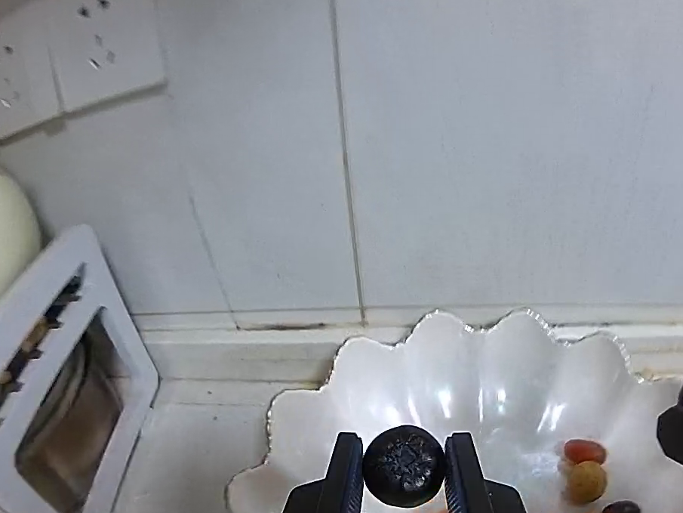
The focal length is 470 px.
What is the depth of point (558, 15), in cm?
20.5
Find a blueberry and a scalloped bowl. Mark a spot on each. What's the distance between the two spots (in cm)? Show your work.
Blueberry: pixel (405, 468), depth: about 11.1 cm
Scalloped bowl: pixel (484, 358), depth: about 32.1 cm
Gap in the image plane: about 5.8 cm
Depth gap = 32.1 - 11.1 = 21.0 cm
Distance = sqrt(gap in the image plane^2 + depth gap^2) = sqrt(5.8^2 + 21.0^2) = 21.8 cm
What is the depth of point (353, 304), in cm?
34.4
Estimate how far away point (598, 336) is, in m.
0.30
